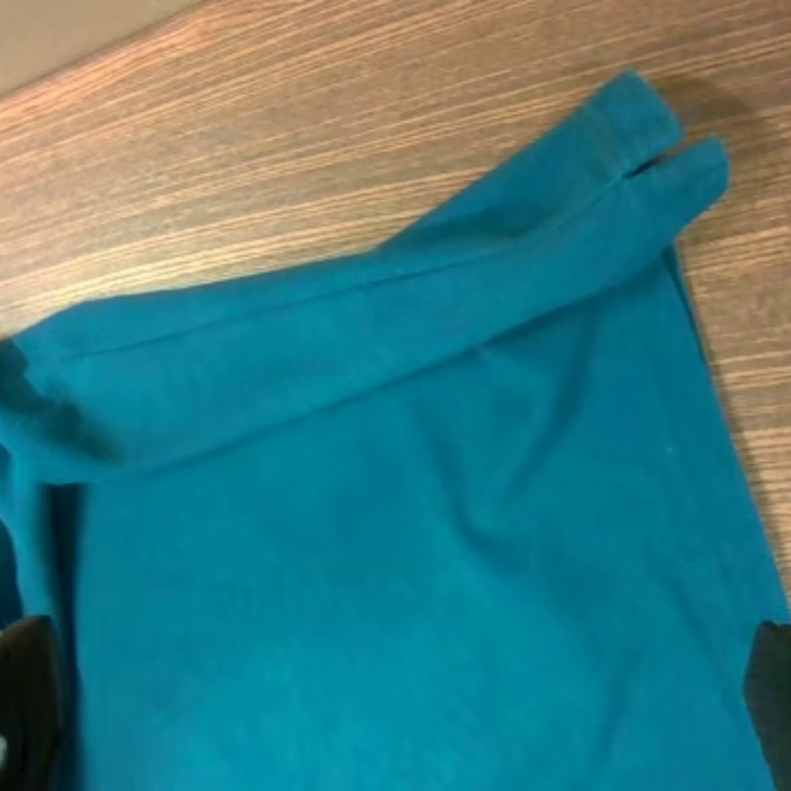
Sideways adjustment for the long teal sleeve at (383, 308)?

Left: 1.8 centimetres.

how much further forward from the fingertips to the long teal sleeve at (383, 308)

22.0 centimetres.

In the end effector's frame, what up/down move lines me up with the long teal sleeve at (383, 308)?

Down: 2.2 centimetres.

